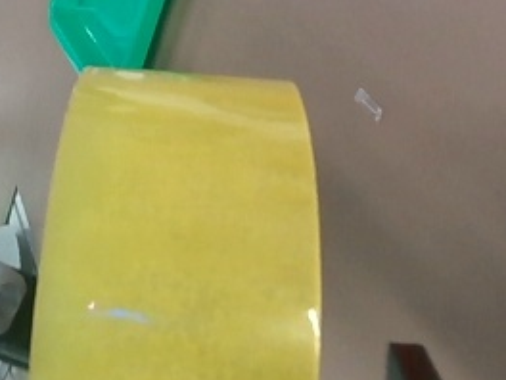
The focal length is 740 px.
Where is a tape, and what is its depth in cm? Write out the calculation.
Position in the image: (175, 302)
Edge pixels: (37, 310), (321, 310)
Size in the image = 321 − 37 = 284 px
Real size ≈ 5.9 cm
Distance from the camera = focal length × real size / size in the image = 740 × 5.9 / 284 = 15.4 cm
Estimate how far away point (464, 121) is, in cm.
40.3
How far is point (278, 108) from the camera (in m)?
0.187
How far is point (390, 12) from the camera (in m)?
0.463
